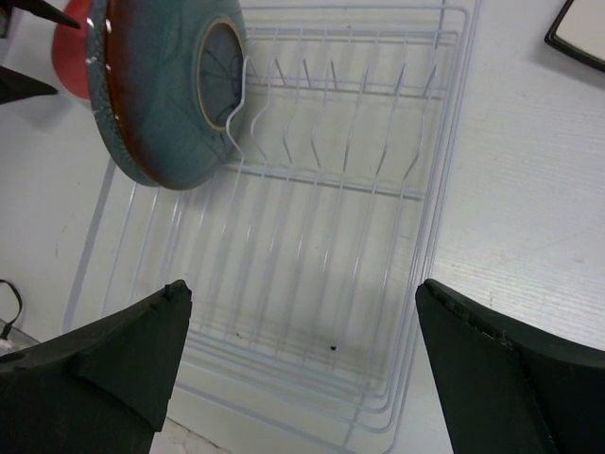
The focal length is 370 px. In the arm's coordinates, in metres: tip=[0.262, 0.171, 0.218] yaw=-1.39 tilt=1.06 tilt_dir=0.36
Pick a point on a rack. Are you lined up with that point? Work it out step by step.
Rack: at (301, 250)
Spot straight below the gripper: (377, 295)
Error right in the image ≈ -0.078 m
Error up in the image ≈ 0.049 m
Image right, in the arm's axes = (cos(yaw), sin(yaw)) = (cos(-1.39), sin(-1.39)) = (0.180, -0.984)
Image up, in the arm's axes = (-sin(yaw), cos(yaw)) = (0.984, 0.180)
Move = error right × image right + error up × image up = -0.078 × (0.180, -0.984) + 0.049 × (0.984, 0.180) = (0.034, 0.086) m
Goal = tip + move = (0.262, 0.171) + (0.034, 0.086) = (0.296, 0.257) m
Distance to move = √(0.034² + 0.086²) = 0.092 m
Lined up (within 0.02 m)? 0.092 ≥ 0.02, so no
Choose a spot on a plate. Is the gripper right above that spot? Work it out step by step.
Plate: at (164, 61)
Spot straight below the gripper: (377, 295)
Error right in the image ≈ -0.121 m
Error up in the image ≈ 0.165 m
Image right, in the arm's axes = (cos(yaw), sin(yaw)) = (cos(-1.39), sin(-1.39)) = (0.180, -0.984)
Image up, in the arm's axes = (-sin(yaw), cos(yaw)) = (0.984, 0.180)
Move = error right × image right + error up × image up = -0.121 × (0.180, -0.984) + 0.165 × (0.984, 0.180) = (0.141, 0.149) m
Goal = tip + move = (0.262, 0.171) + (0.141, 0.149) = (0.403, 0.320) m
Distance to move = √(0.141² + 0.149²) = 0.205 m
Lined up (within 0.02 m)? 0.205 ≥ 0.02, so no
